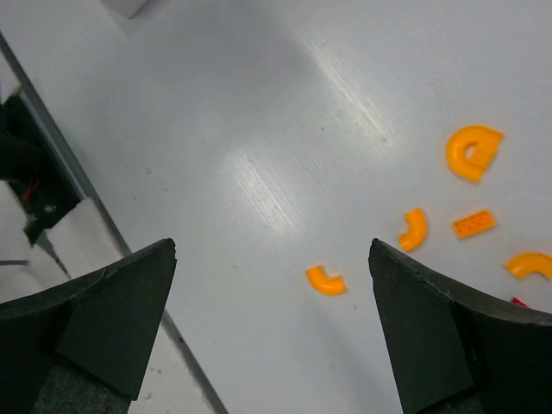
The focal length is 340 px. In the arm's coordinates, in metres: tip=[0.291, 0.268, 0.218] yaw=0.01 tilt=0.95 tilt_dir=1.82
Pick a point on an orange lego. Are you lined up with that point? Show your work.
Orange lego: pixel (478, 222)
Where the gripper would land if lowered vertically: (343, 229)
Gap right in the picture ≈ 0.121 m
Gap up in the picture ≈ 0.008 m
Picture right, in the arm's axes = (cos(yaw), sin(yaw)) = (cos(0.01), sin(0.01)) = (1.000, 0.010)
Picture up, in the arm's axes = (-sin(yaw), cos(yaw)) = (-0.010, 1.000)
Move = gap right · picture right + gap up · picture up = 0.121 · (1.000, 0.010) + 0.008 · (-0.010, 1.000) = (0.121, 0.009) m
New position = tip + move = (0.291, 0.268) + (0.121, 0.009) = (0.412, 0.277) m
Distance to move = √(0.121² + 0.009²) = 0.121 m
Lined up (within 0.02 m)? 0.121 ≥ 0.02, so no
